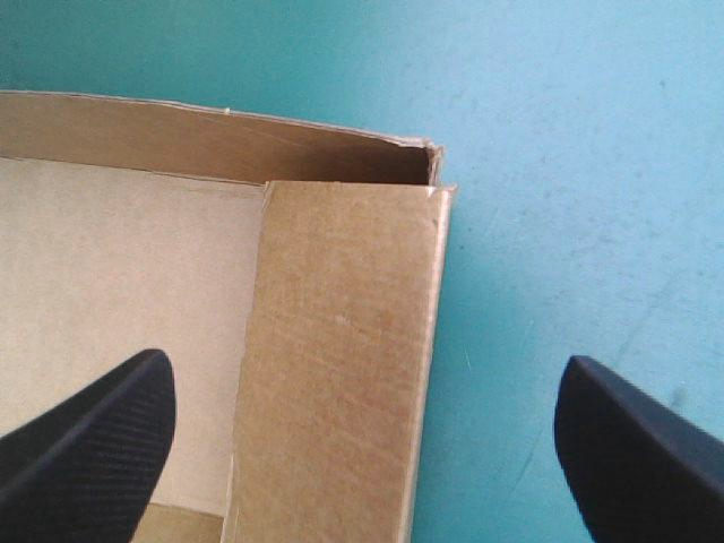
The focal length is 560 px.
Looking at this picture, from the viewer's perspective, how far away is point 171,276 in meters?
0.300

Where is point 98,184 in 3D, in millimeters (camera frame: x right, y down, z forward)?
(-142, -33, 306)

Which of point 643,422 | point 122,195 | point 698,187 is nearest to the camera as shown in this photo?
point 643,422

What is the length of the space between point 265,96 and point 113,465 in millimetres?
228

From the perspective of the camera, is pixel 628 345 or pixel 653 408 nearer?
pixel 653 408

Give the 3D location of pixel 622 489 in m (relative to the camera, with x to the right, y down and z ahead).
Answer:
(0.045, 0.042, 0.096)

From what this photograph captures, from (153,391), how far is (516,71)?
0.747 feet

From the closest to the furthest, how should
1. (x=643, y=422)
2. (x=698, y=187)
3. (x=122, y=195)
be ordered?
(x=643, y=422), (x=698, y=187), (x=122, y=195)

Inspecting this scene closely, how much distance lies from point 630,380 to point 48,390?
302 millimetres

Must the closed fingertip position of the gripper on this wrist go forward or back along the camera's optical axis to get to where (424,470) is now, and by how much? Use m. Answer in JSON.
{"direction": "forward", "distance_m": 0.156}

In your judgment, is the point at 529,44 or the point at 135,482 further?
the point at 529,44

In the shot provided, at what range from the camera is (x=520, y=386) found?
271 millimetres

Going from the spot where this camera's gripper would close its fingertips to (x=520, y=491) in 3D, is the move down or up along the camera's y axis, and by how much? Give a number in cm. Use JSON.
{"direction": "down", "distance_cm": 8.6}

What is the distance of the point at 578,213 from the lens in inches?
10.49

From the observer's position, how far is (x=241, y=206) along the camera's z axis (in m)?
0.293

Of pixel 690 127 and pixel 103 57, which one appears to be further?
pixel 103 57

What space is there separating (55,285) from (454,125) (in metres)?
0.231

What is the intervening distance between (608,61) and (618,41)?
10 mm

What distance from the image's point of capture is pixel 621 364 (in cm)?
26.3

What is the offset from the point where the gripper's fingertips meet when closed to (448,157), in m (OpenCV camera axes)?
(0.043, -0.075, 0.154)

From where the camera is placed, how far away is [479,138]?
0.274 m

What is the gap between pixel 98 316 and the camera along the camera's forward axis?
1.004ft

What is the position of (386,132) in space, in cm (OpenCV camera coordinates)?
(1.3, -5.7, 28.2)

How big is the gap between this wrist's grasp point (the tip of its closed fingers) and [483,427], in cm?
17.2

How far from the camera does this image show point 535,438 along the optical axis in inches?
10.62

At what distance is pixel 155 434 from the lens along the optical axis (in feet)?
0.364

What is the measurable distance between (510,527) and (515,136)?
0.189 metres
